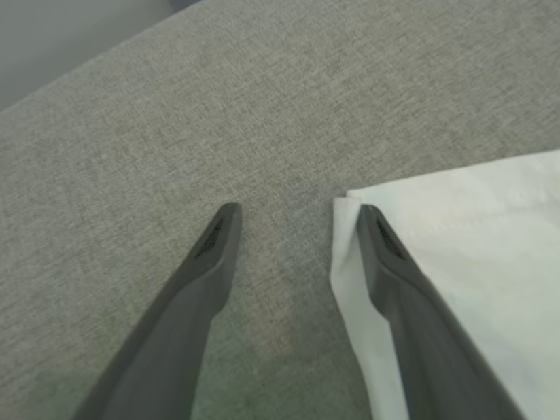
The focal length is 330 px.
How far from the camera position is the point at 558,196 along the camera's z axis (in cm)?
10.3

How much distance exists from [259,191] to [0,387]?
101 millimetres

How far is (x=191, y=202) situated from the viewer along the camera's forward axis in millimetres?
119

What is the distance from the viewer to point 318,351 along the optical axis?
0.10m

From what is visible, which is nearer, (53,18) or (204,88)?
(204,88)

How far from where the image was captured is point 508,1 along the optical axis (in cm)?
13.0

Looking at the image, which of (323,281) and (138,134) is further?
(138,134)

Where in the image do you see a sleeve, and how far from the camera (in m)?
(531, 234), 0.104 m

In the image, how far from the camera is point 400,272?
0.08m

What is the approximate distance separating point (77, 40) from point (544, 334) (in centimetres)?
51.1

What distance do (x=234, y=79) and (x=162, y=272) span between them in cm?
7.9

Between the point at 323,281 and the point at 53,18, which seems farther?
the point at 53,18

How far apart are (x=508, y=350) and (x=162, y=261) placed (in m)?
0.11

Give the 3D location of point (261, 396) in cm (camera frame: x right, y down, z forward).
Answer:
(-0.6, 5.6, 10.1)

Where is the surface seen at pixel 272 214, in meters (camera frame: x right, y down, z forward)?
(-0.003, 0.001, 0.115)

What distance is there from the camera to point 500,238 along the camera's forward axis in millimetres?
105

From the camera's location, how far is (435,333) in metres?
0.07

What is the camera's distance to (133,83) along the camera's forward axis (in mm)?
136
